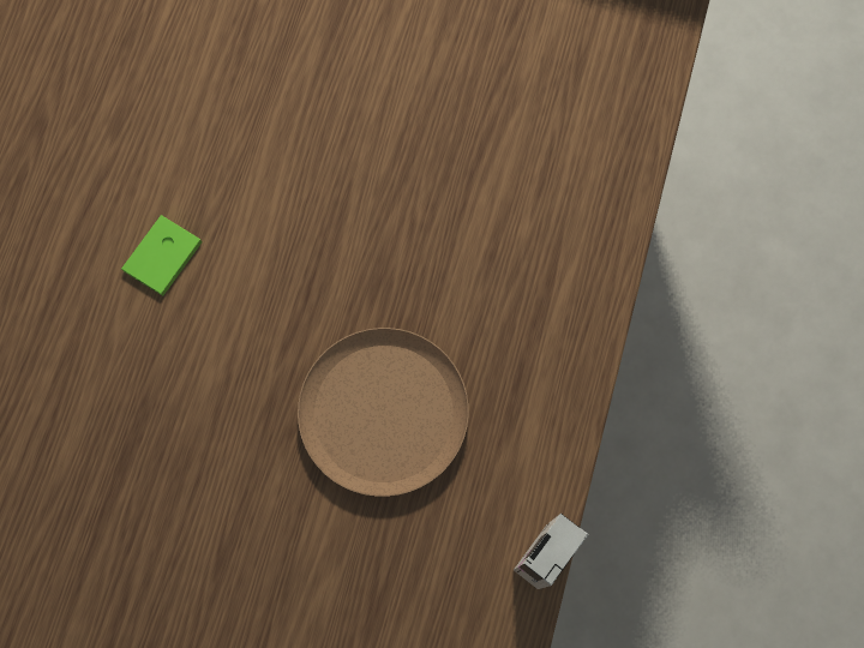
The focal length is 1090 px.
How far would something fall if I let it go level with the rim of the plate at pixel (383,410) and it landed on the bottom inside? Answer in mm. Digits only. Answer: 14
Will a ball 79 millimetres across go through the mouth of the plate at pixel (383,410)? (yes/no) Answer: Yes.
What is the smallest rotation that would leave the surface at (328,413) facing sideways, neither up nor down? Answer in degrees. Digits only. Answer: 90
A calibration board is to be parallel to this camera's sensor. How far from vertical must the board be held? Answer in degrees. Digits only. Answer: 75
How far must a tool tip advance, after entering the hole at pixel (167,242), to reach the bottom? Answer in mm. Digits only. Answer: 3
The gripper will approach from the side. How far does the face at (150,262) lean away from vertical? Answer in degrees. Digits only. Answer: 90
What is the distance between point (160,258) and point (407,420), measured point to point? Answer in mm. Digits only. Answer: 303
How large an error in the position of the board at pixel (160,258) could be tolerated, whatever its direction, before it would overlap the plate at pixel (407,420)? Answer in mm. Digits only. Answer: 173
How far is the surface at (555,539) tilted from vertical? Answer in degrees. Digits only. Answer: 90
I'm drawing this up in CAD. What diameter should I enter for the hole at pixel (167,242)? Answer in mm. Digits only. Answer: 12
